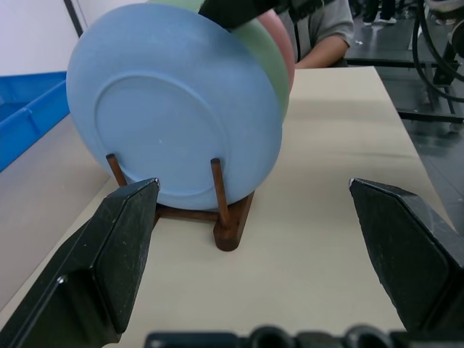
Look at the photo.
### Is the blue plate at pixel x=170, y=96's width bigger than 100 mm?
yes

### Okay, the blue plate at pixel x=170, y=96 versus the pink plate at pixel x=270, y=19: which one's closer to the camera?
blue plate

